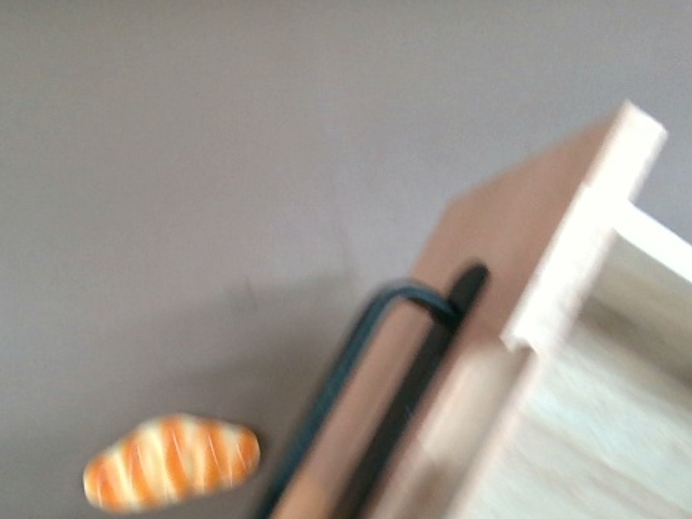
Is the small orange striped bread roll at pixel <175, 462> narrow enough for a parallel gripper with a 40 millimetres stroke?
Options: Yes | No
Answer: No
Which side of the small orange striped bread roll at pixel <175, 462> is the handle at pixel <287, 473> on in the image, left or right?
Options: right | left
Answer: right
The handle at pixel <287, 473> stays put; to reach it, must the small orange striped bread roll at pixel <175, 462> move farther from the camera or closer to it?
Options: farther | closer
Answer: closer
